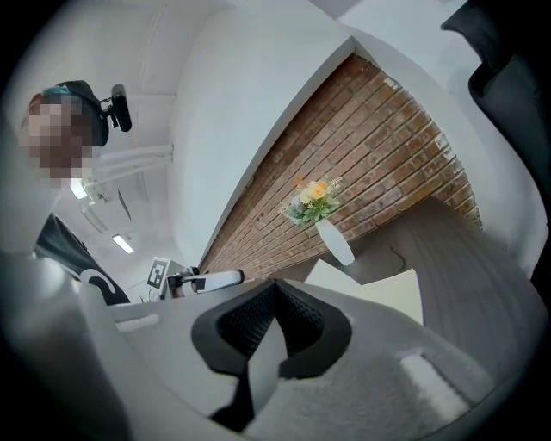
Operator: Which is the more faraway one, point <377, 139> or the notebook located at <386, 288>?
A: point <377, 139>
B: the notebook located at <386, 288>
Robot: A
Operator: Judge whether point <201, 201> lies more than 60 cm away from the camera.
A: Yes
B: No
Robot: A
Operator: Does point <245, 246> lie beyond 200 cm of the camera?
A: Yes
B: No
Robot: B
